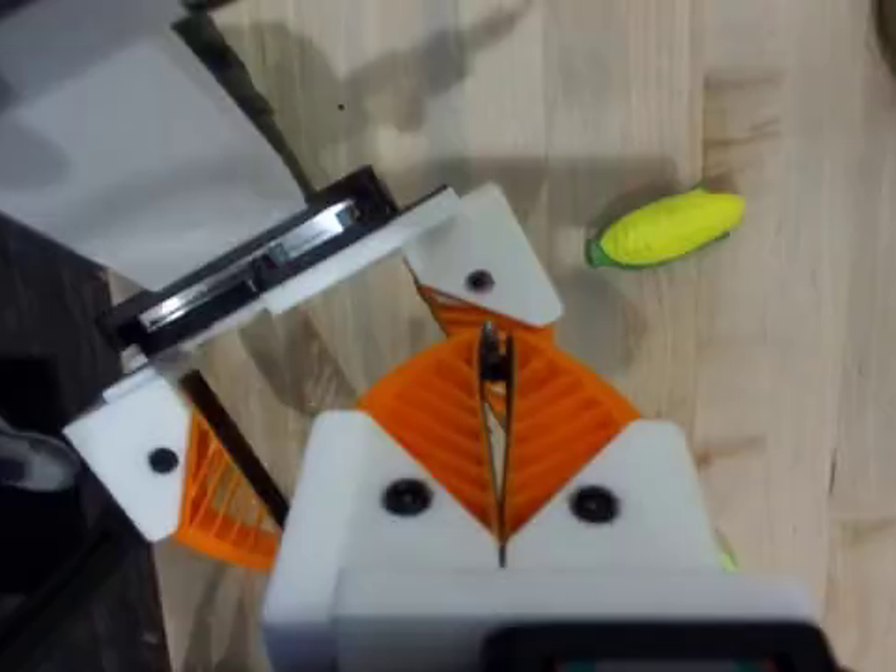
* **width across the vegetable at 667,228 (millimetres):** 35
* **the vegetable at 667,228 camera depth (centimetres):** 38
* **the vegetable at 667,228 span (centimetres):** 9
